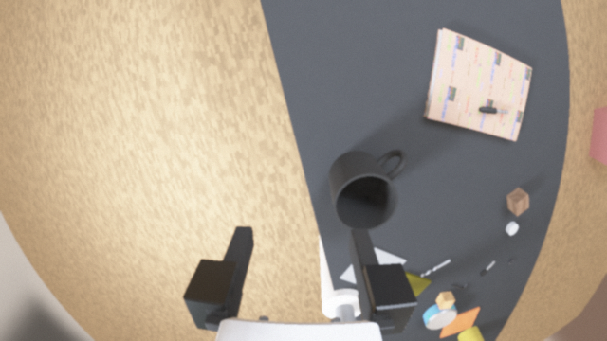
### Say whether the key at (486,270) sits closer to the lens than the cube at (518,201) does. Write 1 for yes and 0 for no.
0

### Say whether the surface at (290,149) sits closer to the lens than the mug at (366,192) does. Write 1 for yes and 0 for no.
0

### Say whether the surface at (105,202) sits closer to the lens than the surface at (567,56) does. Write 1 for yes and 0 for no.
0

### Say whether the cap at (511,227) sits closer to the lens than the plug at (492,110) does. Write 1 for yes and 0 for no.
0

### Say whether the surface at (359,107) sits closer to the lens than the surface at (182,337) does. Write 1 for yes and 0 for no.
1

